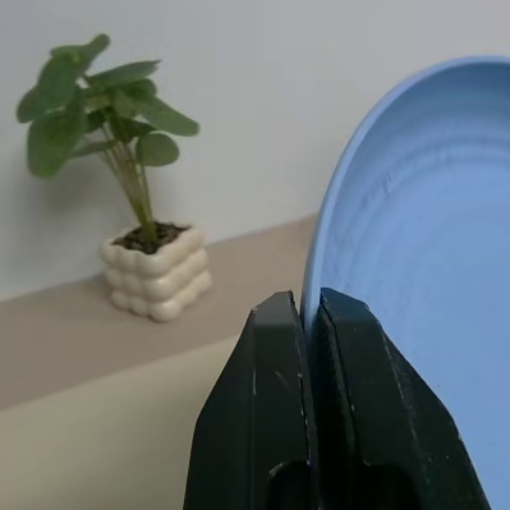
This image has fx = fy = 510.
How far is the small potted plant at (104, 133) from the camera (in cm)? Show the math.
Actual size ~ 28.0 cm
Edge pixels: (51, 49), (204, 290)
Size in the image = sqrt((204 - 51)**2 + (290 - 49)**2) = 285 px
Depth = focal length * actual size / size in the image = 510 * 28.0 / 285 = 50.1 cm
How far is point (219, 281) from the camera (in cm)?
59.4
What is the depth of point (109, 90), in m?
0.465
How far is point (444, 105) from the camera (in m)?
0.149
